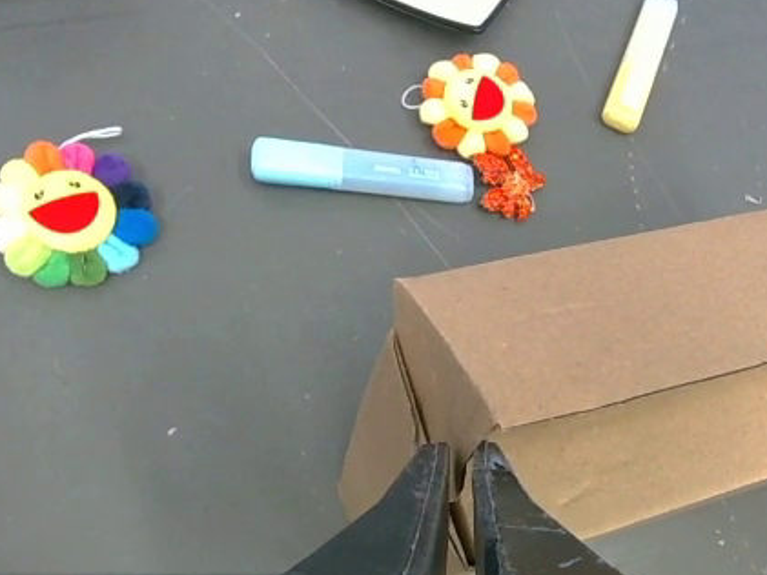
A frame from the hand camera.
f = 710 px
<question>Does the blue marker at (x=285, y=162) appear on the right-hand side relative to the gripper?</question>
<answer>No</answer>
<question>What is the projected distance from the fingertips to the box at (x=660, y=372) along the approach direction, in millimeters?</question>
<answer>Still 17 millimeters.</answer>
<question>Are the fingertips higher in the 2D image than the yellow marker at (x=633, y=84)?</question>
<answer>No.</answer>
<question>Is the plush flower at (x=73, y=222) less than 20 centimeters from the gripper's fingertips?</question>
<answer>No</answer>
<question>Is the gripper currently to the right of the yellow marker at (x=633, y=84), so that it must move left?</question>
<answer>No</answer>
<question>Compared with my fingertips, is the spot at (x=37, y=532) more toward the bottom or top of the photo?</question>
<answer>The spot at (x=37, y=532) is closer to the bottom edge than the fingertips.</answer>
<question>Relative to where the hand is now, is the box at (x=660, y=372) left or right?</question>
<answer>right</answer>
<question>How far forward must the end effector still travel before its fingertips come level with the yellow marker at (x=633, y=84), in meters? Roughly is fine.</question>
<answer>Around 0.34 meters forward.</answer>
